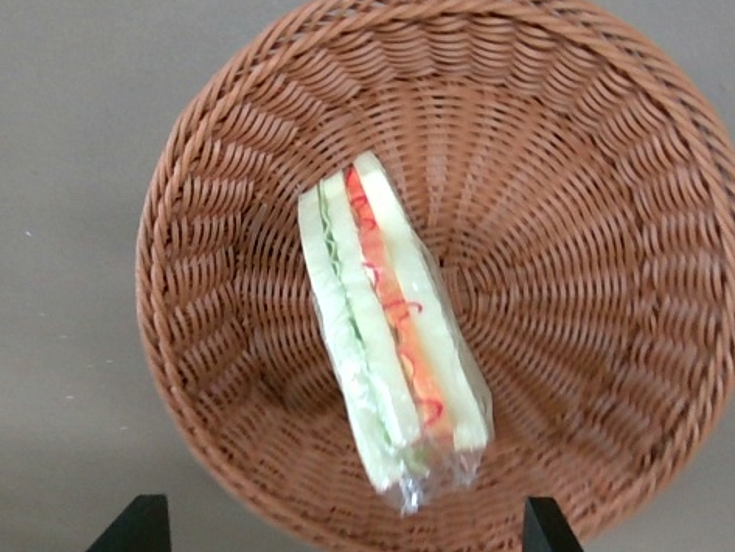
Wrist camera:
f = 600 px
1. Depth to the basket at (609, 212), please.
30.5 cm from the camera.
